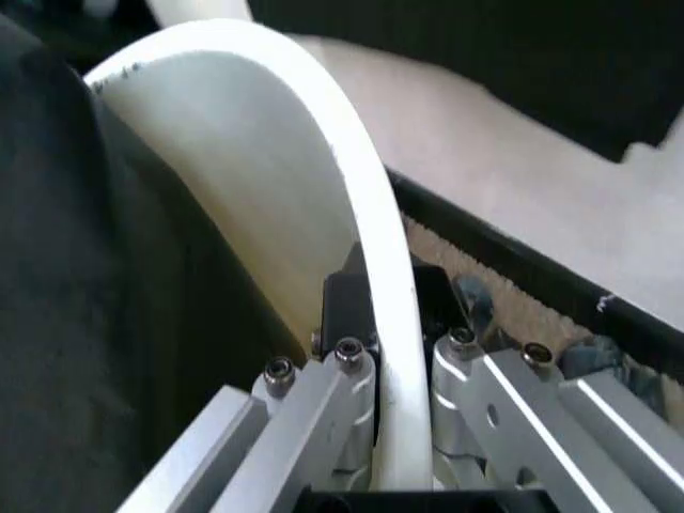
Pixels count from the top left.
Judging by eye, the point at (206, 122) is 17.6 cm from the camera.
The range from the camera to the point at (570, 36) is 16.3 cm.
From the camera's viewpoint, the farther of the point at (534, 242) and the point at (597, 235) is the point at (534, 242).
